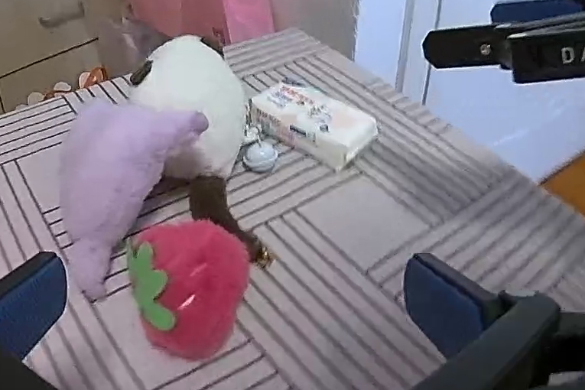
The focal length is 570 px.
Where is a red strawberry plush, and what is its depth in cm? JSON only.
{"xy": [193, 286], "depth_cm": 23.7}
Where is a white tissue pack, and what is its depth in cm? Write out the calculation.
Position in the image: (313, 121)
Edges: (257, 95), (367, 149)
Size in pixels = √((367 - 257)² + (149 - 95)²) = 123 px
True size ≈ 8.3 cm
Depth = focal length × true size / size in pixels = 570 × 8.3 / 123 = 38.5 cm
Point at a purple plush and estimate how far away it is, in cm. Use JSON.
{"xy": [118, 173], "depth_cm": 27.5}
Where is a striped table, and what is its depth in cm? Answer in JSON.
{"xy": [375, 204], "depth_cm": 32.9}
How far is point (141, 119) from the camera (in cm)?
28.4
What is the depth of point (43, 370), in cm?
24.0
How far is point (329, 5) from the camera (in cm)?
72.3
